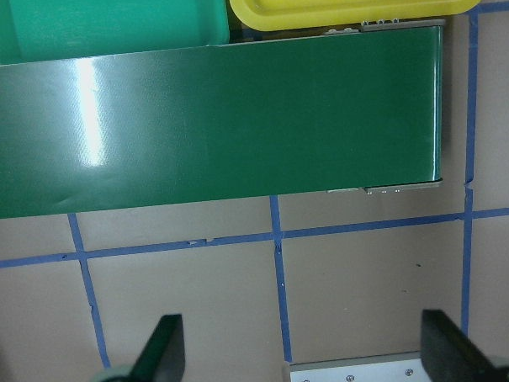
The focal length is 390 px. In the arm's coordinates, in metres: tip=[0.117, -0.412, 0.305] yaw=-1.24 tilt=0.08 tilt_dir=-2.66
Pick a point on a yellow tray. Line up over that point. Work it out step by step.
Yellow tray: pixel (267, 3)
Going straight down, the gripper lands at: (280, 191)
Offset right in the picture ≈ -0.010 m
Offset up in the picture ≈ 0.194 m
Picture right, in the arm's axes = (cos(yaw), sin(yaw)) = (cos(-1.24), sin(-1.24)) = (0.325, -0.946)
Picture up, in the arm's axes = (-sin(yaw), cos(yaw)) = (0.946, 0.325)
Move = offset right × picture right + offset up × picture up = -0.010 × (0.325, -0.946) + 0.194 × (0.946, 0.325) = (0.180, 0.073) m
New position = tip + move = (0.117, -0.412) + (0.180, 0.073) = (0.297, -0.339) m
Length of the move = √(0.180² + 0.073²) = 0.194 m
Lined up to begin with (within 0.02 m)? 0.194 ≥ 0.02, so no
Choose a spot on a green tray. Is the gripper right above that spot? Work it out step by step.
Green tray: pixel (55, 18)
Going straight down, the gripper lands at: (280, 191)
Offset right in the picture ≈ -0.237 m
Offset up in the picture ≈ 0.184 m
Picture right, in the arm's axes = (cos(yaw), sin(yaw)) = (cos(-1.24), sin(-1.24)) = (0.325, -0.946)
Picture up, in the arm's axes = (-sin(yaw), cos(yaw)) = (0.946, 0.325)
Move = offset right × picture right + offset up × picture up = -0.237 × (0.325, -0.946) + 0.184 × (0.946, 0.325) = (0.097, 0.284) m
New position = tip + move = (0.117, -0.412) + (0.097, 0.284) = (0.214, -0.128) m
Length of the move = √(0.097² + 0.284²) = 0.300 m
Lined up (within 0.02 m)? 0.300 ≥ 0.02, so no
